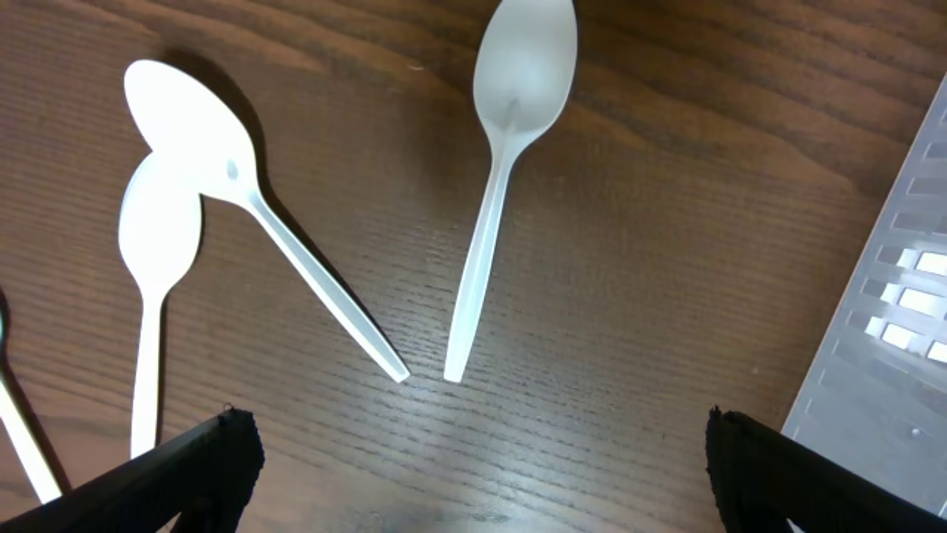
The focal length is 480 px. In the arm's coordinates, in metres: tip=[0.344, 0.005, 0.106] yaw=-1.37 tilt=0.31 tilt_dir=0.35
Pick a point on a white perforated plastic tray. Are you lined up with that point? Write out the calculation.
White perforated plastic tray: at (869, 407)
Where the gripper would land: (488, 303)
Error right in the picture ≈ 0.142 m
Error up in the picture ≈ -0.029 m
Picture right, in the arm's axes = (cos(yaw), sin(yaw)) = (cos(-1.37), sin(-1.37)) = (0.199, -0.980)
Picture up, in the arm's axes = (-sin(yaw), cos(yaw)) = (0.980, 0.199)
Move = error right × picture right + error up × picture up = 0.142 × (0.199, -0.980) + (-0.029) × (0.980, 0.199) = (0.000, -0.145) m
New position = tip + move = (0.344, 0.005) + (0.000, -0.145) = (0.344, -0.140) m
Distance to move = √(0.000² + (-0.145)²) = 0.145 m
Lined up (within 0.02 m)? 0.145 ≥ 0.02, so no
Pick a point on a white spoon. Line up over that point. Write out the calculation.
White spoon: at (159, 221)
Where the gripper would land: (488, 303)
Error right in the picture ≈ -0.146 m
Error up in the picture ≈ 0.035 m
Picture right, in the arm's axes = (cos(yaw), sin(yaw)) = (cos(-1.37), sin(-1.37)) = (0.199, -0.980)
Picture up, in the arm's axes = (-sin(yaw), cos(yaw)) = (0.980, 0.199)
Move = error right × picture right + error up × picture up = -0.146 × (0.199, -0.980) + 0.035 × (0.980, 0.199) = (0.005, 0.150) m
New position = tip + move = (0.344, 0.005) + (0.005, 0.150) = (0.349, 0.155) m
Distance to move = √(0.005² + 0.150²) = 0.150 m
Lined up before moving (within 0.02 m)? 0.150 ≥ 0.02, so no
